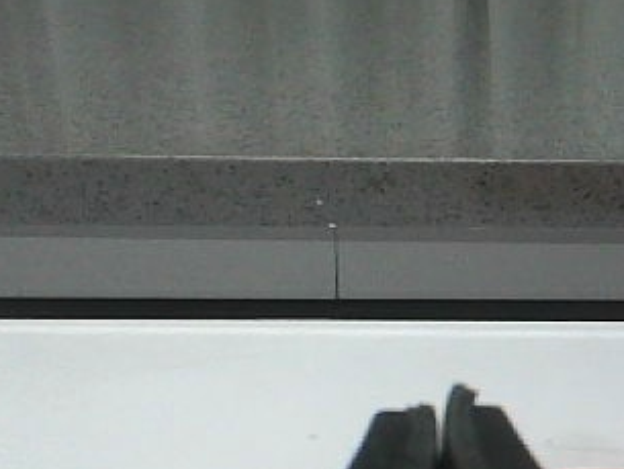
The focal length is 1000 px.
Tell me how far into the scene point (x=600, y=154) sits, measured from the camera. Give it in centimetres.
The estimated depth of point (x=600, y=154) from the camera is 52.2 centimetres.
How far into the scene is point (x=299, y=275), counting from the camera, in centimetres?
Measured from the camera, point (x=299, y=275) is 56.6 centimetres away.
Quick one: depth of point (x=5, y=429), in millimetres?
Along the camera's viewing axis, point (x=5, y=429) is 481 millimetres out.
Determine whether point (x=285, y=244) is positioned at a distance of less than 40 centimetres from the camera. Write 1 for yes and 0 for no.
0
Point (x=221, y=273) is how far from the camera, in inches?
Looking through the camera, point (x=221, y=273) is about 22.4 inches away.
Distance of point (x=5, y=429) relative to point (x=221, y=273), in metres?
The direct distance between point (x=221, y=273) and point (x=5, y=429) works out to 0.142 metres.
